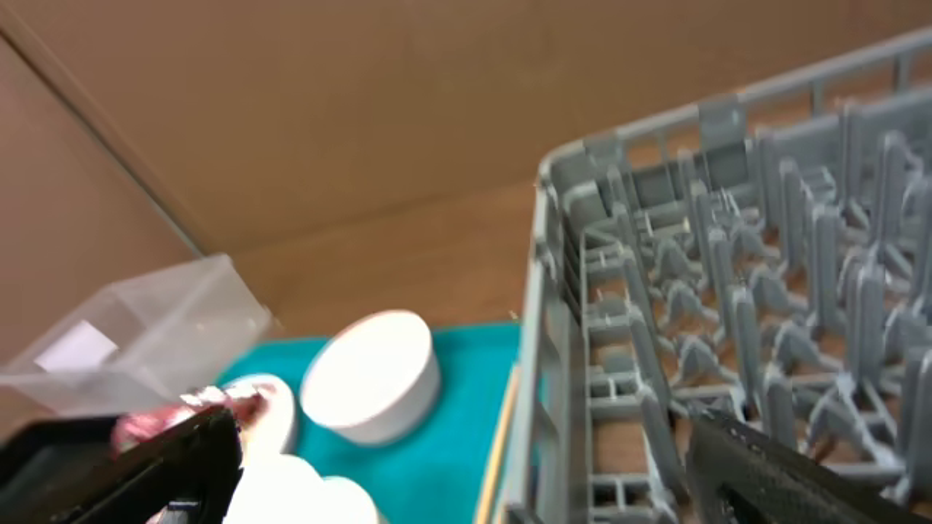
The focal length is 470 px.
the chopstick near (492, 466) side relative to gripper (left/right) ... right
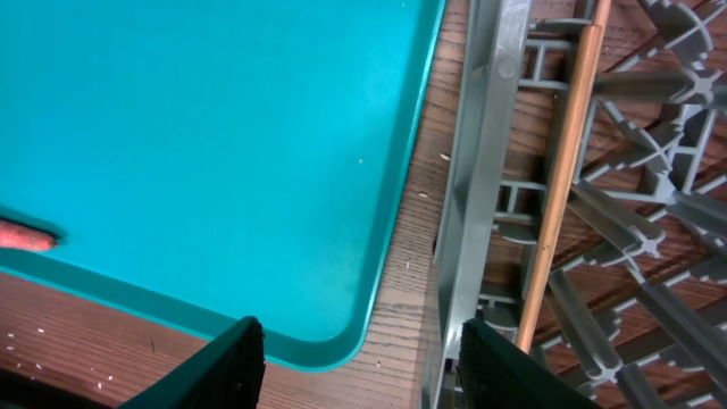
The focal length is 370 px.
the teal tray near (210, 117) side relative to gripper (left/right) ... left
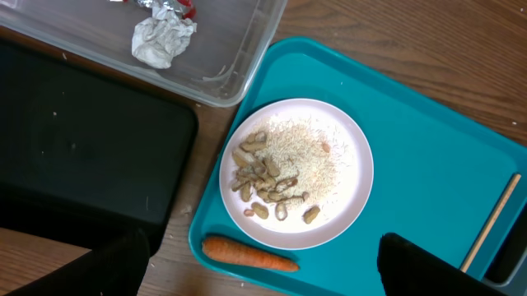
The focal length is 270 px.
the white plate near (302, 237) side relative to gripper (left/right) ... right
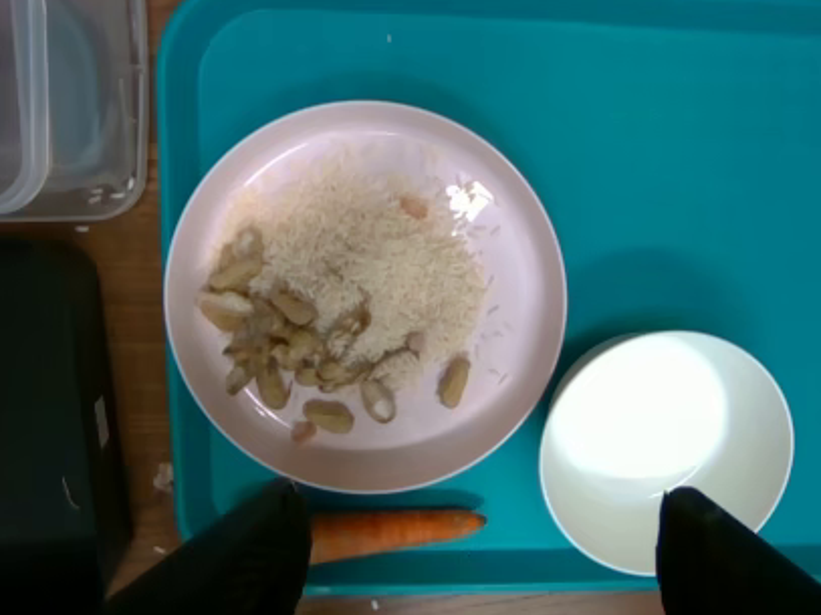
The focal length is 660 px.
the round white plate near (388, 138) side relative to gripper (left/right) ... left
